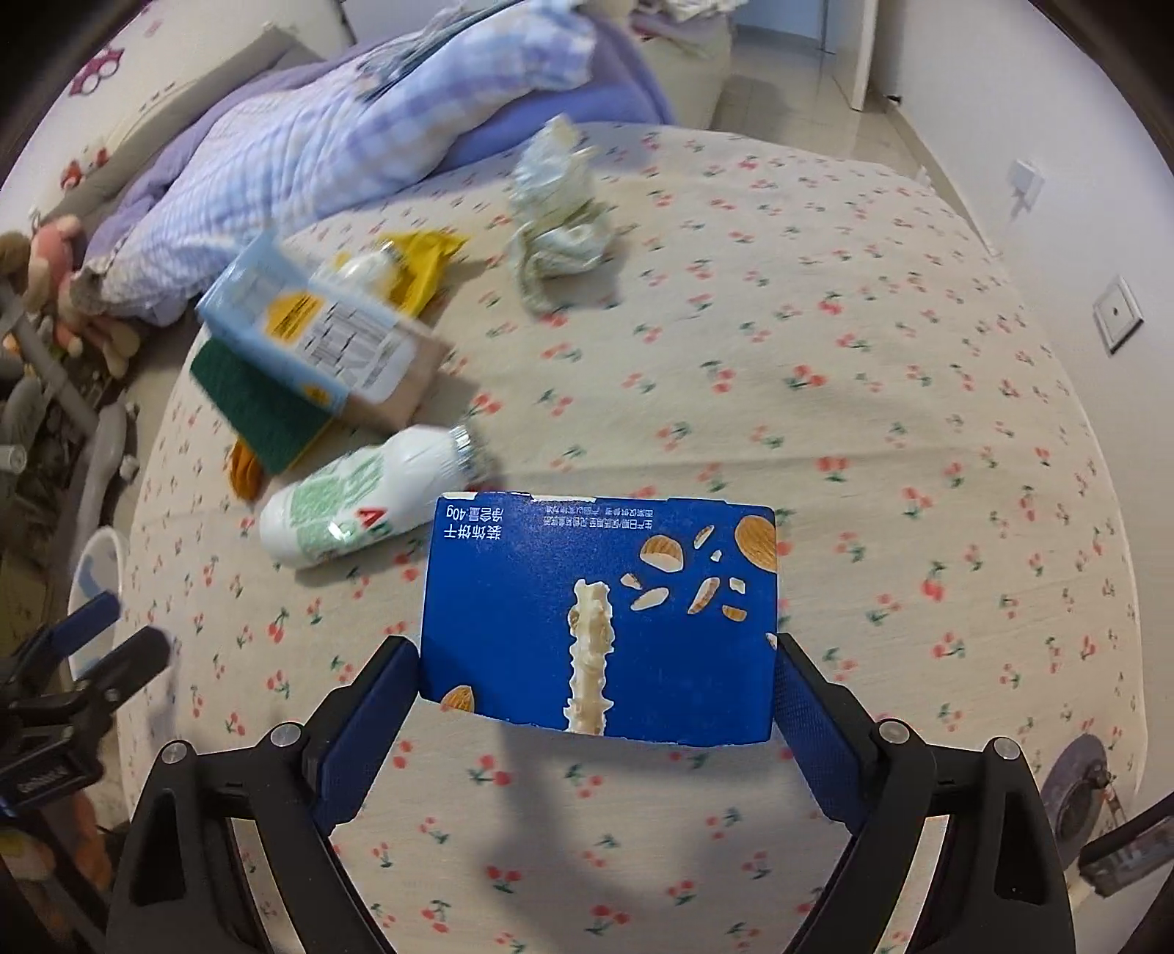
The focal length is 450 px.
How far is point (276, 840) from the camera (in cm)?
4.1
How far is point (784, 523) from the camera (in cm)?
16.9
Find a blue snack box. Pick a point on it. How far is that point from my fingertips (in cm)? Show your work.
Where the fingertips would meet: at (594, 641), depth ≈ 12.9 cm
Blue snack box: at (679, 660), depth ≈ 9.8 cm
Ahead = object depth - fingertip depth = 9.8 - 12.9 = -3.1 cm
Right of the fingertips ≈ 1.9 cm
Down from the fingertips ≈ -0.4 cm
Total distance = sqrt(ahead^2 + right^2 + down^2) = sqrt((-3.1)^2 + 1.9^2 + (-0.4)^2) = 3.7 cm
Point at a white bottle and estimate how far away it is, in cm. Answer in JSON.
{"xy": [376, 492], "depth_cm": 16.3}
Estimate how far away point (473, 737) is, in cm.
15.3
